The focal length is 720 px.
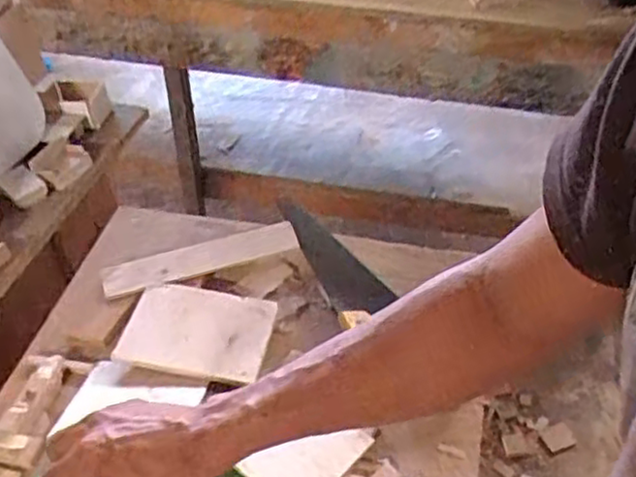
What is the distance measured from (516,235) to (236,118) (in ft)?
6.80

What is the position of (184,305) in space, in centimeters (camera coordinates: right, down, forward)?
(-15.6, 7.9, 84.4)

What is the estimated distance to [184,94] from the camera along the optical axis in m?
1.92

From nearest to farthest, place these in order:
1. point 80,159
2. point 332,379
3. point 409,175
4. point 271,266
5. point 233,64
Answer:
point 332,379 < point 271,266 < point 80,159 < point 233,64 < point 409,175

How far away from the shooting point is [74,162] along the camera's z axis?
1.05m

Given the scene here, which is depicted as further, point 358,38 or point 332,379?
point 358,38

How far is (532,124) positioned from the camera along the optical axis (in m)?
2.29

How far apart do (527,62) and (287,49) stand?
496 mm

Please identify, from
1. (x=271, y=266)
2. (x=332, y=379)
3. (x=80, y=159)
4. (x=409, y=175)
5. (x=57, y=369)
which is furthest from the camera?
(x=409, y=175)

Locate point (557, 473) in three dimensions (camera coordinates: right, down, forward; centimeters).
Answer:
(50.8, 49.8, 151.8)

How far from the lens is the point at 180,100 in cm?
192.2

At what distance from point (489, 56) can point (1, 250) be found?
1.01 m

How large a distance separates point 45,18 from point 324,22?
0.57 m

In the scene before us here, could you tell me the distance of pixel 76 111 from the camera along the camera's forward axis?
1.11 meters

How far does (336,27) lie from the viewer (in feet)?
4.99

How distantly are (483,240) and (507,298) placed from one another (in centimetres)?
134.3

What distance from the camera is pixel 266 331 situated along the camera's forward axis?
82.9cm

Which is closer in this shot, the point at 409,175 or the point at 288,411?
the point at 288,411

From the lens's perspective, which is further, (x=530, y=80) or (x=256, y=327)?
(x=530, y=80)

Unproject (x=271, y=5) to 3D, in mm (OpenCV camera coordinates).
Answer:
(-93, -470, 1486)

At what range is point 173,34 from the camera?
5.111 feet

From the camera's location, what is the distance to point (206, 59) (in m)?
1.67

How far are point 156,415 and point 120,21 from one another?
4.288ft
